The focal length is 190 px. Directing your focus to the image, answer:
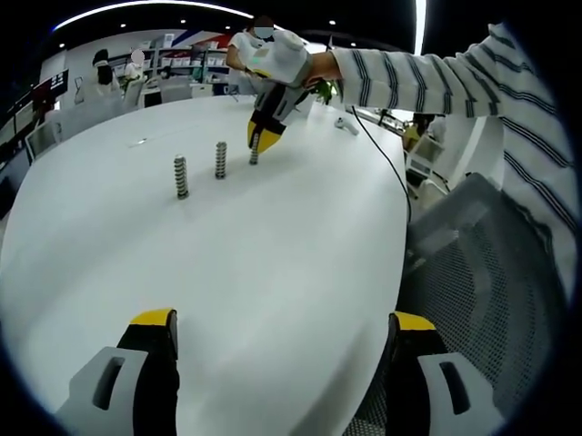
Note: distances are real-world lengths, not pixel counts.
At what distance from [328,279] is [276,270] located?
0.052 metres

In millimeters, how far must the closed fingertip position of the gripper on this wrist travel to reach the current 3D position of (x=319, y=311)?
50

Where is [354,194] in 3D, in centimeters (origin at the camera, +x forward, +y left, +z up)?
(32.1, -11.9, 5.5)

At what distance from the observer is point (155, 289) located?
133 millimetres

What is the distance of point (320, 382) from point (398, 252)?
20.1 cm

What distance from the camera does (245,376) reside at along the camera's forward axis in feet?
0.338

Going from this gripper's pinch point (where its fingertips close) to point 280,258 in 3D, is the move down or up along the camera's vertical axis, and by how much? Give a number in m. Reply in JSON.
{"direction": "up", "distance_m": 0.026}

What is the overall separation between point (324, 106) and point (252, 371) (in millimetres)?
1851

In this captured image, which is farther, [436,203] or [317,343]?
[436,203]

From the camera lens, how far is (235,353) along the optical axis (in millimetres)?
115

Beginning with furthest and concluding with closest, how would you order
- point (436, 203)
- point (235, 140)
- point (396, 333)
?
1. point (235, 140)
2. point (436, 203)
3. point (396, 333)

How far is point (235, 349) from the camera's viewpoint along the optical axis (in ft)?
0.384

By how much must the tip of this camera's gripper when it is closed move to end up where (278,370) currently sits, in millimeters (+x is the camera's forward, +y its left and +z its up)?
(-4, 9, -47)

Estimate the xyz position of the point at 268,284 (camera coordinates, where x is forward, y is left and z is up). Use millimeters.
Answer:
(166, 16, -53)

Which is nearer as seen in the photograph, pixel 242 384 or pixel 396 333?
pixel 396 333

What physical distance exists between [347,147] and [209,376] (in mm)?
626

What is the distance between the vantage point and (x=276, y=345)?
126 mm

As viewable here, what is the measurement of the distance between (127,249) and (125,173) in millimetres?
189

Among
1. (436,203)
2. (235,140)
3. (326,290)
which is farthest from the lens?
(235,140)

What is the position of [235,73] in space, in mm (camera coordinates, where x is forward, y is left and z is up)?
(1149, 409, 1235)

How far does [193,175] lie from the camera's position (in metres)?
0.265

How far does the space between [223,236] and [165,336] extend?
135 millimetres

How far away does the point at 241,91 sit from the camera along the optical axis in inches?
48.58

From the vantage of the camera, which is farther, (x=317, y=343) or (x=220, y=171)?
(x=220, y=171)

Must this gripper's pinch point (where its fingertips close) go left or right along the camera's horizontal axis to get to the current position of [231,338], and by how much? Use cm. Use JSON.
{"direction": "left", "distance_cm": 4.5}

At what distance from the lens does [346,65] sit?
0.197 meters

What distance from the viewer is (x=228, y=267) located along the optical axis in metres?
0.169
